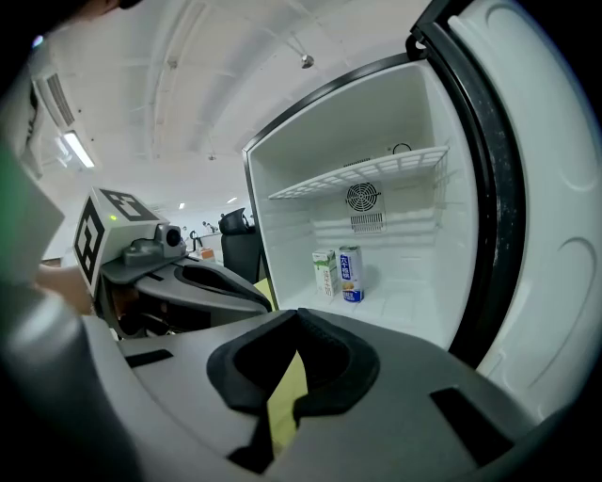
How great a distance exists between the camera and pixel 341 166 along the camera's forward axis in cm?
37.5

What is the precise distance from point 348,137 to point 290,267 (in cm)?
36.2

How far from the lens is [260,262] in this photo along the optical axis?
2.852 feet

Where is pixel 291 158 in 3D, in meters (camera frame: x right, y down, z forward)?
(-0.023, -0.226, 0.368)

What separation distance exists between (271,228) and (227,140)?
3.596 metres

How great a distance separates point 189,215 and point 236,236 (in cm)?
351.4

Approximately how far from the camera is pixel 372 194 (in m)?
0.335

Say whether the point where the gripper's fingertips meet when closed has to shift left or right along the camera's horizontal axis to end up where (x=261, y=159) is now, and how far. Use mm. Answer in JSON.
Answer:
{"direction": "left", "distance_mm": 87}

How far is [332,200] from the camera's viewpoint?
1.376ft

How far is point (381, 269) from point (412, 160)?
29.7 cm

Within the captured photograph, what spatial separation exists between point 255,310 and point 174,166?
4.315 meters

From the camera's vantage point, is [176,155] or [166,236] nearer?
[166,236]

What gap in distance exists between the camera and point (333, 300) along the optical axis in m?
0.344

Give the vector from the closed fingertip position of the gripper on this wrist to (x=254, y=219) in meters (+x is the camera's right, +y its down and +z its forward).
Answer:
(-0.105, -0.101, 0.237)

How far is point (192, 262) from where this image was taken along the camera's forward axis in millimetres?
129

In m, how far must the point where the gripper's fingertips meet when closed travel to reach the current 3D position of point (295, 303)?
0.284

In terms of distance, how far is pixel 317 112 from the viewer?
195mm

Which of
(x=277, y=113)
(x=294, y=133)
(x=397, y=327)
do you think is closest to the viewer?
(x=397, y=327)

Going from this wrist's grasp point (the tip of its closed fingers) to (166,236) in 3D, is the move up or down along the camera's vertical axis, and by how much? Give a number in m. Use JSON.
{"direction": "up", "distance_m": 0.055}

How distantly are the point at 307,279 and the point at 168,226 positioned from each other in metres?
0.369

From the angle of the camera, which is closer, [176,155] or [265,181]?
[265,181]

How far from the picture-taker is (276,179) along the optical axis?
1.191ft

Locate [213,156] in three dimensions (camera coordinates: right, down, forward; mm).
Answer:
(-2067, -1993, 2857)

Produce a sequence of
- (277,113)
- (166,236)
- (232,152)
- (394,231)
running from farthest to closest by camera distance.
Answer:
1. (232,152)
2. (277,113)
3. (394,231)
4. (166,236)

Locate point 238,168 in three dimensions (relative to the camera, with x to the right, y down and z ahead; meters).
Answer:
(-1.595, -1.858, 3.329)

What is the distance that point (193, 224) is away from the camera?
344.6cm

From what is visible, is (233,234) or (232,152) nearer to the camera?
(233,234)
